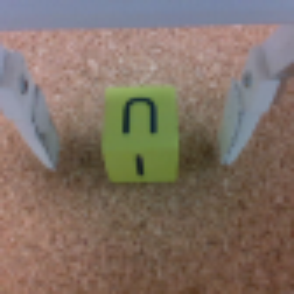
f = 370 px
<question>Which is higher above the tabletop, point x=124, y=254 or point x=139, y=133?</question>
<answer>point x=139, y=133</answer>
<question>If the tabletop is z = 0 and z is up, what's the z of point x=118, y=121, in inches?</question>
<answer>1.3</answer>
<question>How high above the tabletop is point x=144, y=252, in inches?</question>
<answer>0.0</answer>
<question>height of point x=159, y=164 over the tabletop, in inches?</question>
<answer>0.8</answer>
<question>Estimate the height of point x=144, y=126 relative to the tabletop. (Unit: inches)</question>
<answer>1.4</answer>
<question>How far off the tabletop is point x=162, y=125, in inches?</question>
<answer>1.4</answer>
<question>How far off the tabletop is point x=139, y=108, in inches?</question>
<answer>1.4</answer>
